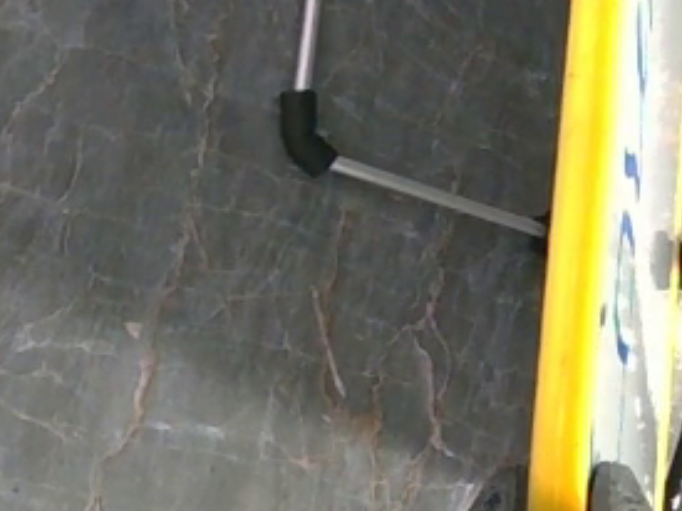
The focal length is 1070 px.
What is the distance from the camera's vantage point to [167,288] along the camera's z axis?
1.013ft

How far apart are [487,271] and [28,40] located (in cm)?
15.6

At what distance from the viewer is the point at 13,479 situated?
282 millimetres

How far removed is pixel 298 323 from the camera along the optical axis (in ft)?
1.079

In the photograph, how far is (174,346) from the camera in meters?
0.308

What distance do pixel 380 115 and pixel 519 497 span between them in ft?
0.790

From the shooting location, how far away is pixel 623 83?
123 mm

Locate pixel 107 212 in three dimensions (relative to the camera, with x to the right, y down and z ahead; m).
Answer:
(-0.059, -0.011, 0.304)

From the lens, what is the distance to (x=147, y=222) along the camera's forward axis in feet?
1.013

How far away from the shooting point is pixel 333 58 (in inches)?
13.67

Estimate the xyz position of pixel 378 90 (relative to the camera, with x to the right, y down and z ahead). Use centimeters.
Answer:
(1.4, -5.2, 35.4)

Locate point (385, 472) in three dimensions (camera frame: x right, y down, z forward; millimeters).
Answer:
(15, 68, 337)

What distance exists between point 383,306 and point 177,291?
67 mm

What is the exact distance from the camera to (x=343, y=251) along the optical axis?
0.339 m

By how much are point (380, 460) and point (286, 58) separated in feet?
0.411

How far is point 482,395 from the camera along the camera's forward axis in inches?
14.20
